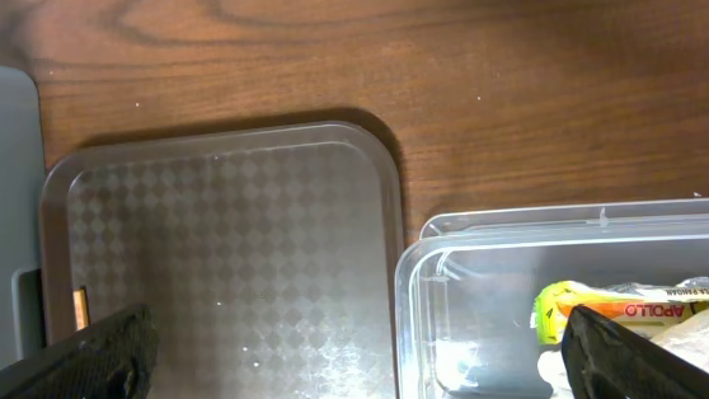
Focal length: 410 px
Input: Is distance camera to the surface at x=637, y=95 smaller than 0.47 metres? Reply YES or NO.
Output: YES
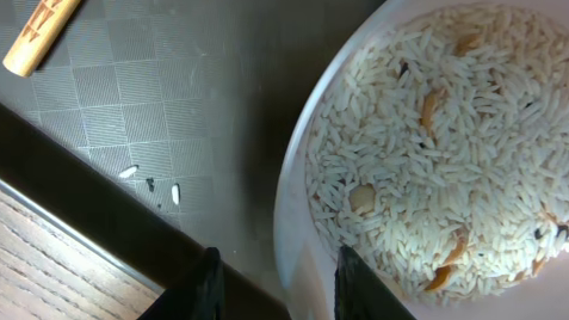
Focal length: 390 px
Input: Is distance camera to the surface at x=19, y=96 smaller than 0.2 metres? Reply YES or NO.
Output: YES
